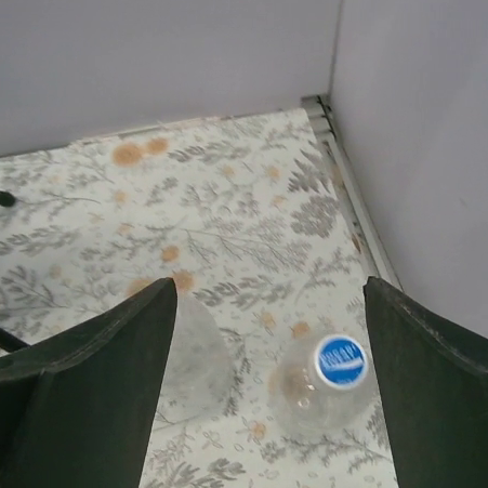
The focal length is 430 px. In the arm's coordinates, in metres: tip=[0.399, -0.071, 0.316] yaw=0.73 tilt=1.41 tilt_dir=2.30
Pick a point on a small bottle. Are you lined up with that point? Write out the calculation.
Small bottle: pixel (198, 379)
Spot straight below the gripper: (271, 412)
Gap right in the picture ≈ -0.072 m
Gap up in the picture ≈ 0.030 m
Picture right, in the arm's axes = (cos(yaw), sin(yaw)) = (cos(0.73), sin(0.73)) = (0.745, 0.667)
Picture up, in the arm's axes = (-sin(yaw), cos(yaw)) = (-0.667, 0.745)
Move = gap right × picture right + gap up × picture up = -0.072 × (0.745, 0.667) + 0.030 × (-0.667, 0.745) = (-0.074, -0.026) m
New position = tip + move = (0.399, -0.071) + (-0.074, -0.026) = (0.325, -0.097) m
Length of the move = √((-0.074)² + (-0.026)²) = 0.078 m
Lined up (within 0.02 m)? 0.078 ≥ 0.02, so no
